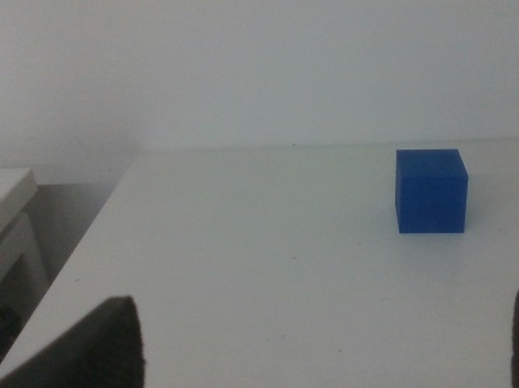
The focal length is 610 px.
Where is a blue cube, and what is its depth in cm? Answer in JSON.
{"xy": [430, 169], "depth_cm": 47.2}
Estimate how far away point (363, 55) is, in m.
0.602
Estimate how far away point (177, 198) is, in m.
0.568
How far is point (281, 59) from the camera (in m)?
0.608
